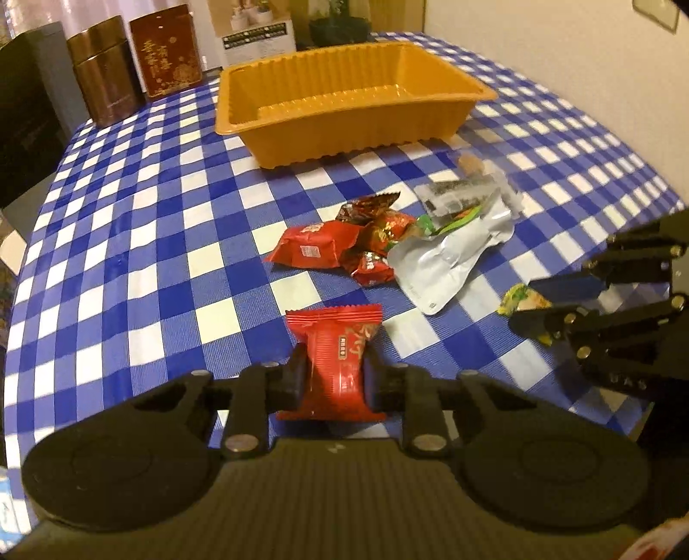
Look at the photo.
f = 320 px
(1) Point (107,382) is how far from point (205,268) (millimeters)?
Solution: About 113 millimeters apart.
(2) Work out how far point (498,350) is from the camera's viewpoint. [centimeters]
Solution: Estimated at 17.8 centimeters.
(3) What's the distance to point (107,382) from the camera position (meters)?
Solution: Roughly 0.169 meters.
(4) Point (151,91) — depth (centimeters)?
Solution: The camera is 43.8 centimeters from point (151,91).
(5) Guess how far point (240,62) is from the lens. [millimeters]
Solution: It's about 450 millimeters away.
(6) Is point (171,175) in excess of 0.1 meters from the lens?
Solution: Yep.
